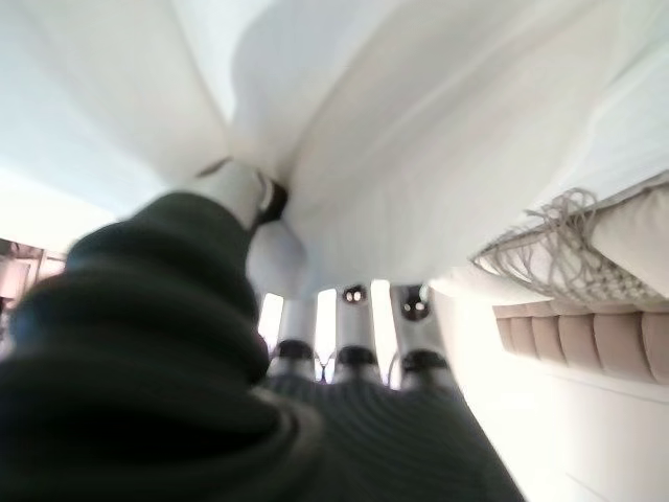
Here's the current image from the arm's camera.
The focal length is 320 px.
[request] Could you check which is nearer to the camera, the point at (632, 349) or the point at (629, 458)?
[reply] point at (632, 349)
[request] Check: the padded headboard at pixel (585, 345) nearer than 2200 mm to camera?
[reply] yes
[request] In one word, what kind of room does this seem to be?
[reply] Bedroom
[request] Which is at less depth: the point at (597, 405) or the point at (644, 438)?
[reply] point at (644, 438)
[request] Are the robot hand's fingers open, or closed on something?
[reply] The fingers look closed on some white fabric, pinching it against the thumb.
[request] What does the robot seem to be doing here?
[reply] It seems to be gripping and lifting or straightening white bedding.
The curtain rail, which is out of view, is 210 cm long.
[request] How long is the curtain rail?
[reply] The curtain rail is 210 cm long.
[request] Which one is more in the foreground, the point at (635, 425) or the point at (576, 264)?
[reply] point at (576, 264)
